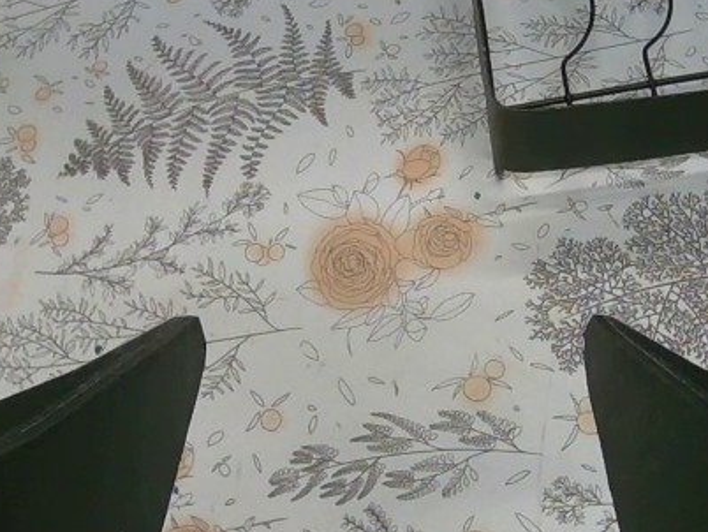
Question: Please report the distance between the lens and the spot at 409,455.
A: 285 mm
B: 625 mm
Answer: A

Question: Length of the straight line joining the spot at 395,307 and the spot at 615,490?
A: 1431 mm
B: 719 mm
C: 361 mm
D: 181 mm
Answer: D

Question: From where this photo was taken, how far away is the spot at 599,141?
A: 559 mm
B: 257 mm
C: 1219 mm
D: 118 mm
Answer: B

Question: Which object, the spot at 104,16 or the spot at 196,488, has more distance to the camera?
A: the spot at 196,488
B: the spot at 104,16
Answer: B

Question: ok so the spot at 395,307 and the spot at 615,490, which one is further away from the camera in this shot
A: the spot at 615,490
B: the spot at 395,307
Answer: B

